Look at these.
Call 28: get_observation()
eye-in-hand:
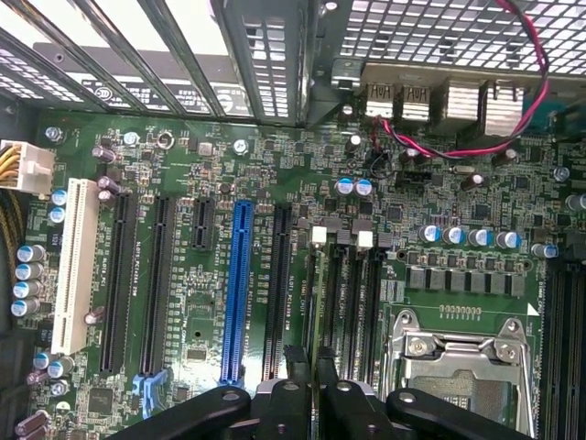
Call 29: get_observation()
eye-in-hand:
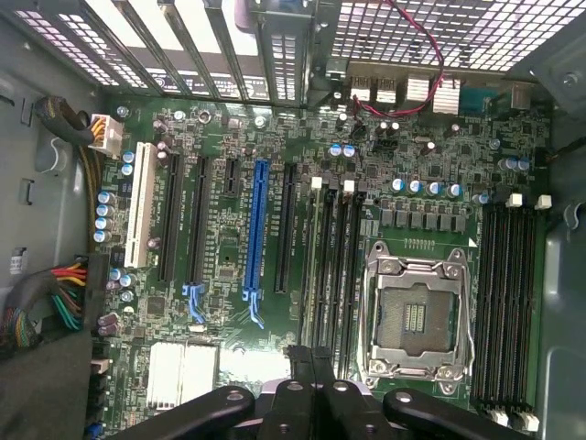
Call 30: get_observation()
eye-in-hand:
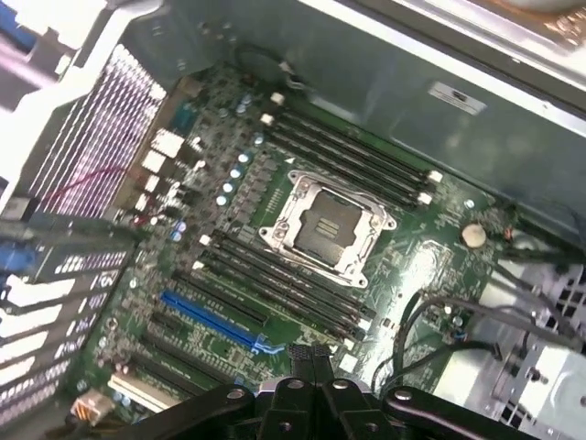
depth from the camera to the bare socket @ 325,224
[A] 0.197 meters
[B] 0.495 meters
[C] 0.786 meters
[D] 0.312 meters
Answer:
D
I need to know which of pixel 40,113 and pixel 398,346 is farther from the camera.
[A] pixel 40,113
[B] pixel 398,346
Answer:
B
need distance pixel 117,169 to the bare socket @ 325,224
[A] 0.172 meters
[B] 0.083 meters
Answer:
A
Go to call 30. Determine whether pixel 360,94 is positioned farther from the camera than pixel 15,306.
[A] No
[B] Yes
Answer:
B
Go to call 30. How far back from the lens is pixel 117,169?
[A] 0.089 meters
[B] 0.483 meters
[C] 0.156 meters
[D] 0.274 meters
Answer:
D
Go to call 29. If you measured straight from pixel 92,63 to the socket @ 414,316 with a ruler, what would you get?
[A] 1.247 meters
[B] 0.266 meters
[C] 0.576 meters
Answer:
B
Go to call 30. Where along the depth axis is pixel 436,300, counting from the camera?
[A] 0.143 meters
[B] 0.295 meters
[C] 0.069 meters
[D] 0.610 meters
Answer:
B
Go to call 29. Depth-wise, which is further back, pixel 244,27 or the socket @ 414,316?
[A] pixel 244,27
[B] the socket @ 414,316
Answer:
B
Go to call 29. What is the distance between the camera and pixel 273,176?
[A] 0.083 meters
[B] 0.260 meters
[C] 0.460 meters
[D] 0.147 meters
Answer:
B
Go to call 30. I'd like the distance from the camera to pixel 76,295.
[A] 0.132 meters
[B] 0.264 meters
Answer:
B
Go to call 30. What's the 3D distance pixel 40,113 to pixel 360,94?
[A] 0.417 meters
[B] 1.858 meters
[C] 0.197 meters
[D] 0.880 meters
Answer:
C
